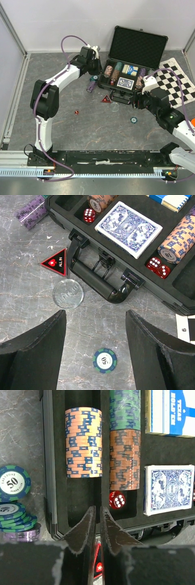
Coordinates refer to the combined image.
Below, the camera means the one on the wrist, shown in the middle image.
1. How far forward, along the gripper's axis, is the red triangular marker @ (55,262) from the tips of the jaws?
About 18.4 cm
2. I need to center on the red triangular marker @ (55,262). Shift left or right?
Left
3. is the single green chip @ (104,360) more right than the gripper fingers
Yes
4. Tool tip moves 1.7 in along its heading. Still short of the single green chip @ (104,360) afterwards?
No
